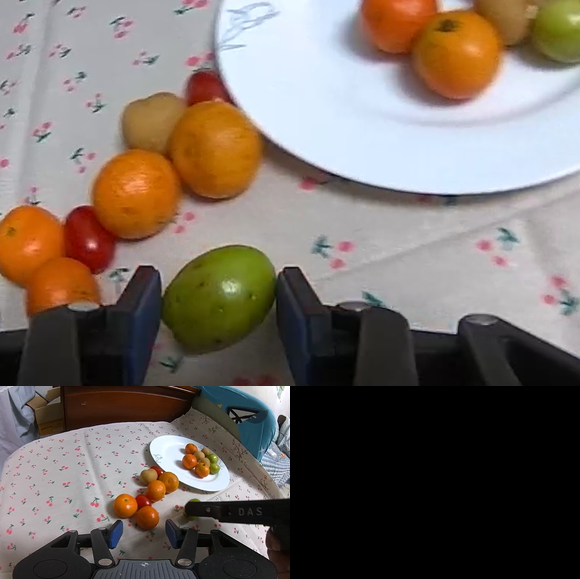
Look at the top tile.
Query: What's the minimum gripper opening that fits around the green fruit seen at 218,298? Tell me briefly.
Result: It measures about 32 mm.
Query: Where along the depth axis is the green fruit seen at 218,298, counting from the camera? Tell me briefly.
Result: It's roughly 139 mm from the lens.
